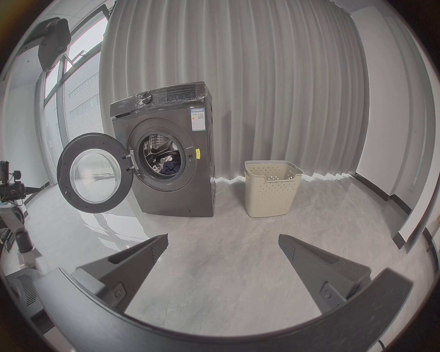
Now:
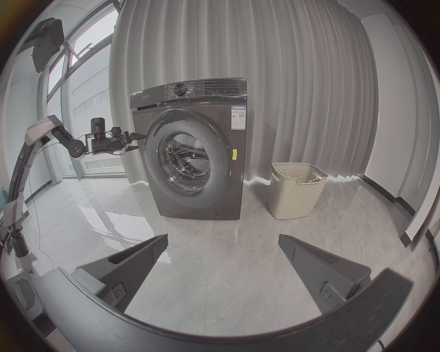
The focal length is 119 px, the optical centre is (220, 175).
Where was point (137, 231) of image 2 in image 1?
[121, 226]
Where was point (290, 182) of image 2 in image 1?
[259, 179]
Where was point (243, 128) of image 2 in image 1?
[203, 128]
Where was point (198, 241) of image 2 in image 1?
[172, 236]
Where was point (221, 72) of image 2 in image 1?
[199, 74]
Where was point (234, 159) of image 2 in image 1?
[198, 158]
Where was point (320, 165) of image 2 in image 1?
[303, 163]
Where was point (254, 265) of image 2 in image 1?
[220, 261]
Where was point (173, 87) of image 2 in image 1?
[141, 96]
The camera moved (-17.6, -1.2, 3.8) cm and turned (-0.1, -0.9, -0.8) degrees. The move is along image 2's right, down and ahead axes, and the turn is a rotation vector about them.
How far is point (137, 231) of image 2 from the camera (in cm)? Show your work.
In image 1: (121, 226)
Lens distortion: too large to triangulate
Depth ~ 68.0 cm
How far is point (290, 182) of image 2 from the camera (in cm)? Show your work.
In image 1: (259, 179)
Lens distortion: too large to triangulate
Depth ~ 62.6 cm
